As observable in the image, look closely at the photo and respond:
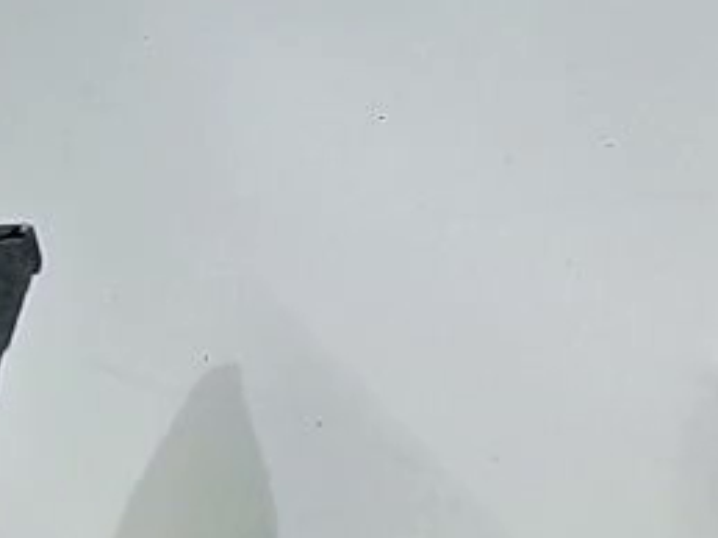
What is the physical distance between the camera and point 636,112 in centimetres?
14.1

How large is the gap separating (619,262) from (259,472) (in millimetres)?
59

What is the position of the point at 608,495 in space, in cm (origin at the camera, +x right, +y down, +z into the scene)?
(2.9, 2.6, 9.9)

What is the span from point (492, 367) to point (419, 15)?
91 millimetres

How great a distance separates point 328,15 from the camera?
18.5 centimetres

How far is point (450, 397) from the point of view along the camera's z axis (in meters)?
0.114

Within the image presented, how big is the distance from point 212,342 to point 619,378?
0.200 ft

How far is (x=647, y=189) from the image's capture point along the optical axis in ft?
0.424

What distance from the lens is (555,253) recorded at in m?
0.126

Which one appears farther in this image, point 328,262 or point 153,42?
point 153,42

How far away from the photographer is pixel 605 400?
0.351ft

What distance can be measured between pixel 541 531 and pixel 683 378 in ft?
0.088

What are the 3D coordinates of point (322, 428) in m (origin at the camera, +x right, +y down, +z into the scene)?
(-0.005, 0.021, 0.116)

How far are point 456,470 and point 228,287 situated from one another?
5.1 centimetres

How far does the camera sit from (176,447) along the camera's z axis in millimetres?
119

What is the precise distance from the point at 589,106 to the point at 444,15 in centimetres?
4.4

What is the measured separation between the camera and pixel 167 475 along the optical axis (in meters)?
0.117

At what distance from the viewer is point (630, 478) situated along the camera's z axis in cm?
9.9

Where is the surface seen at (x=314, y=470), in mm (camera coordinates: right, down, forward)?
(-6, 26, 112)
